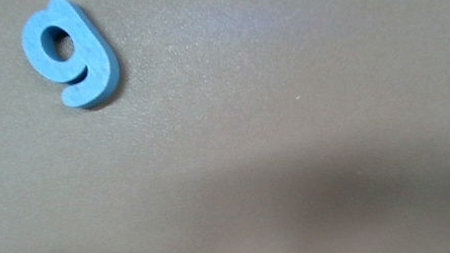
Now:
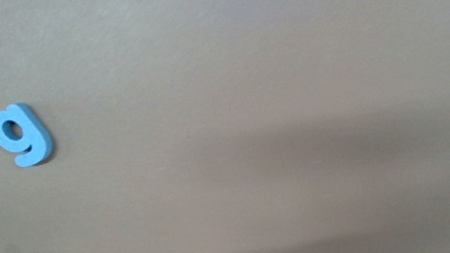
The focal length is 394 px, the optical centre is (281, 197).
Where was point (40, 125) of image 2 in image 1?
[98, 35]
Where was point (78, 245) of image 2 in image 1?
[161, 244]
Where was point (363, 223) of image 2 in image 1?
out of view
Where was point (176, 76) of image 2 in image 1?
out of view
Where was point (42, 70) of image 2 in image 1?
out of view
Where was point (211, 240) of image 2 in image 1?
[380, 222]
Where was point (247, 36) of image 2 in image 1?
out of view
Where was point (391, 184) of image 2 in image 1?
out of view
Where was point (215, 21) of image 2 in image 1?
out of view
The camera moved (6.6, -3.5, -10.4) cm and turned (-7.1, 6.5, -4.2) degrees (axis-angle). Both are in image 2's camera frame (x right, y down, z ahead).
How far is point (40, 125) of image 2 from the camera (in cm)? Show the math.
Match in image 1: (98, 35)
Lens distortion: small
Corrected for the turn = (98, 35) rotated by (7.1, -6.5, 4.2) degrees = (42, -55)
Shift in y = -55 − 125 = -180 px
Pixels from centre = -55 − 197 = -252 px
Depth = (focal length × move down − pixels from centre × move ahead) ÷ shift = (394 × (-3.5) − (-252) × (-10.4)) ÷ (-180) = (-1379 − 2620.8) ÷ (-180) = -3999.8 ÷ (-180) = 22.2 cm
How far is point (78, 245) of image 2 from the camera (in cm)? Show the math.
Match in image 1: (161, 244)
Lens distortion: small
Corrected for the turn = (161, 244) rotated by (7.1, -6.5, 4.2) degrees = (110, 185)
Shift in y = 185 − 245 = -60 px
Pixels from centre = 185 − 197 = -12 px
Depth = (focal length × move down − pixels from centre × move ahead) ÷ shift = (394 × (-3.5) − (-12) × (-10.4)) ÷ (-60) = (-1379 − 124.8) ÷ (-60) = -1503.8 ÷ (-60) = 25.1 cm
